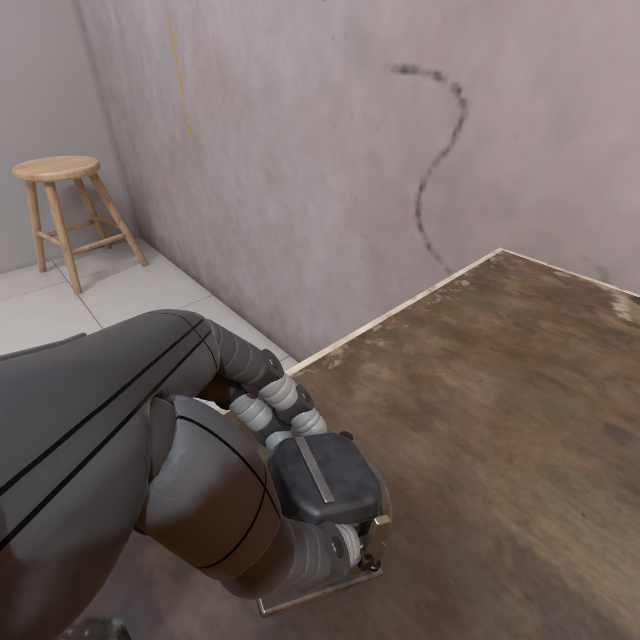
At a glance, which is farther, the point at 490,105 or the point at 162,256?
the point at 162,256

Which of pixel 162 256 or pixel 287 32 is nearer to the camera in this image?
pixel 287 32

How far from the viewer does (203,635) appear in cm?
16.6

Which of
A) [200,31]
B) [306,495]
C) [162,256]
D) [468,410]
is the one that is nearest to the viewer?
[306,495]

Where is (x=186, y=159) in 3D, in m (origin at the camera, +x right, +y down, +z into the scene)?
(-0.444, -0.534, 1.264)

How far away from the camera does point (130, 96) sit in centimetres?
140.6

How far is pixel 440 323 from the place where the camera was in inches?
14.13

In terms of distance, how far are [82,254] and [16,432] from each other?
6.977ft

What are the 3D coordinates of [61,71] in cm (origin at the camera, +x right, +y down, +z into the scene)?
(-102.7, -98.7, 151.1)

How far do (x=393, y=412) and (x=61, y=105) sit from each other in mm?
1943

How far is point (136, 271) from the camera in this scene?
1705 mm

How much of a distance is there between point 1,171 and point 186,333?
1979mm

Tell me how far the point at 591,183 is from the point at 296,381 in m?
0.453

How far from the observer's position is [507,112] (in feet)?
1.677

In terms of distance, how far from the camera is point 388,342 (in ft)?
1.097

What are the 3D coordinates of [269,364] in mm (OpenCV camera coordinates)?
(-19, 17, 143)

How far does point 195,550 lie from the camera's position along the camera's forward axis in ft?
0.240

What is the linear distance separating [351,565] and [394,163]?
2.188 ft

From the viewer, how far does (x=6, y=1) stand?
1.334 meters

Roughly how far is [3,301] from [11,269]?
0.279 m

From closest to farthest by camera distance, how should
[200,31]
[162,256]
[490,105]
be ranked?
[490,105] → [200,31] → [162,256]

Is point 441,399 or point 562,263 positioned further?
point 562,263

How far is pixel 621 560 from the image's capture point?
0.634 feet
